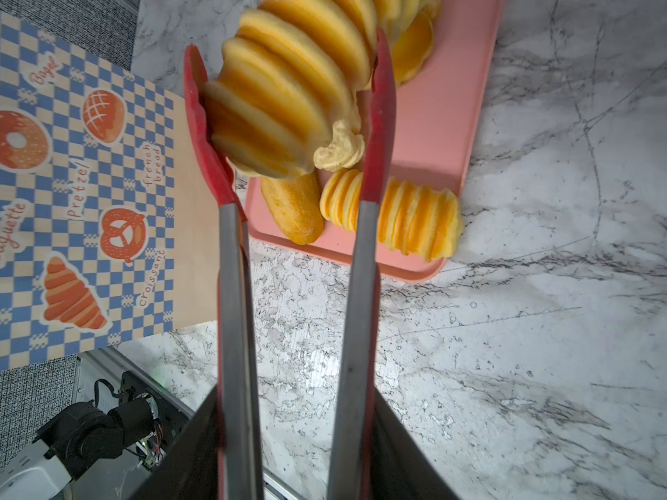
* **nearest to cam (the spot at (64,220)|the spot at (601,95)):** spot at (64,220)
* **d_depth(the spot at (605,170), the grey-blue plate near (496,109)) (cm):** Not found.
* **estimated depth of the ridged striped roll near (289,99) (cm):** 11
